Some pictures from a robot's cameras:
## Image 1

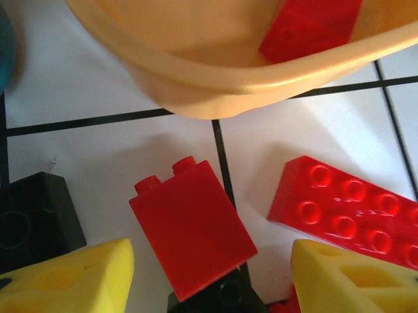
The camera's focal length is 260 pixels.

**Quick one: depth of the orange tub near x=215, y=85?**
approximately 6.4 centimetres

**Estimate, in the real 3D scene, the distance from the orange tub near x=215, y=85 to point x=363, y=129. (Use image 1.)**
approximately 11.1 centimetres

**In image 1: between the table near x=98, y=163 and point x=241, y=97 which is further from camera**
the table near x=98, y=163

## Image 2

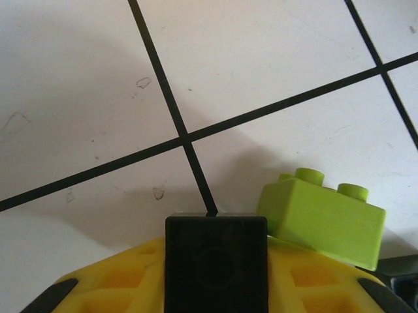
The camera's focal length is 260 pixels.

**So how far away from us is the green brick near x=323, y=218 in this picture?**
approximately 7.8 centimetres

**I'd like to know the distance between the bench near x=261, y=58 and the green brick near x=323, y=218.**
approximately 7.6 centimetres

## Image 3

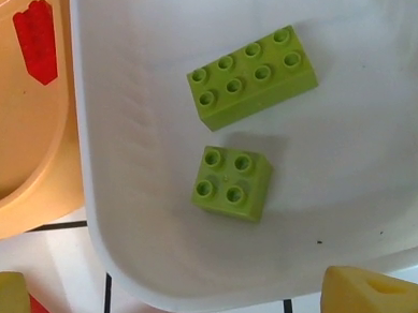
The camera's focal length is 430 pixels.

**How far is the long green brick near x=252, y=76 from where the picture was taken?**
approximately 22.3 centimetres

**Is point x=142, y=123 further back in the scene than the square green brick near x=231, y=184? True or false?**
true

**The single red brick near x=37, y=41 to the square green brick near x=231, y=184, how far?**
approximately 19.0 centimetres

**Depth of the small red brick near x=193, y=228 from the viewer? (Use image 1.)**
approximately 9.0 centimetres

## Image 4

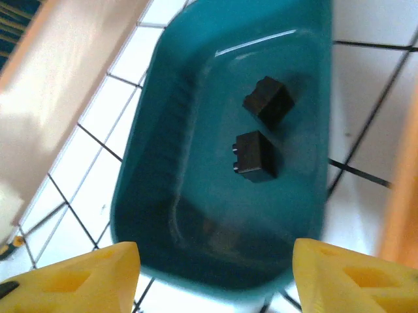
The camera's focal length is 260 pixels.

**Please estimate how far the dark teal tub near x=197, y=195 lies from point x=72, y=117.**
approximately 37.3 centimetres

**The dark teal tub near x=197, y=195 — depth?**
approximately 24.6 centimetres

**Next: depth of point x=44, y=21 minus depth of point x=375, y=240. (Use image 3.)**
approximately 10.0 centimetres

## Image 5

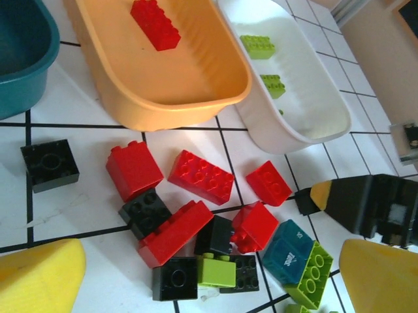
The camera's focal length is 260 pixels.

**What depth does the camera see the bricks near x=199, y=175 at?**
approximately 25.5 centimetres

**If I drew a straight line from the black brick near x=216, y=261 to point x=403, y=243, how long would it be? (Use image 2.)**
approximately 8.9 centimetres

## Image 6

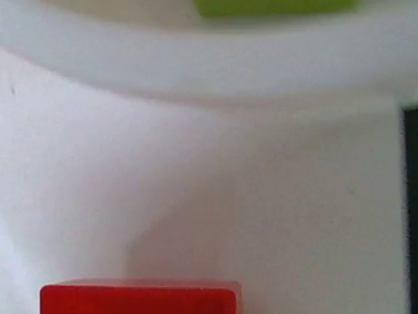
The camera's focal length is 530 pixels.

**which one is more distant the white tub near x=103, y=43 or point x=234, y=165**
point x=234, y=165

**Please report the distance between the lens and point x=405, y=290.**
approximately 10.0 centimetres

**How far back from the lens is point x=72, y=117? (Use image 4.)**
approximately 49.5 centimetres

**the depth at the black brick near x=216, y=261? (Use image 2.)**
approximately 7.6 centimetres

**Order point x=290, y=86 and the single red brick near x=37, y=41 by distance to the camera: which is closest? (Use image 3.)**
point x=290, y=86

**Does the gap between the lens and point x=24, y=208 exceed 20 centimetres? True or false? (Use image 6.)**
false

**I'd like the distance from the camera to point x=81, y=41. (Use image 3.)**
approximately 22.0 centimetres

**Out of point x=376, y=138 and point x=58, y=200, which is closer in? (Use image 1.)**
point x=58, y=200

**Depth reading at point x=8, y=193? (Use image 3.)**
approximately 28.6 centimetres

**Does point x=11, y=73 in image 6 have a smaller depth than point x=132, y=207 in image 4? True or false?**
true

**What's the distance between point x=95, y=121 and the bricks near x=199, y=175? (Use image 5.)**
approximately 11.4 centimetres

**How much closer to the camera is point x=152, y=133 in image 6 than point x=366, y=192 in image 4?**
5.9 centimetres

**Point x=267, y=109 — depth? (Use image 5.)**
approximately 29.6 centimetres

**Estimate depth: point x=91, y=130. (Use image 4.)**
approximately 40.7 centimetres

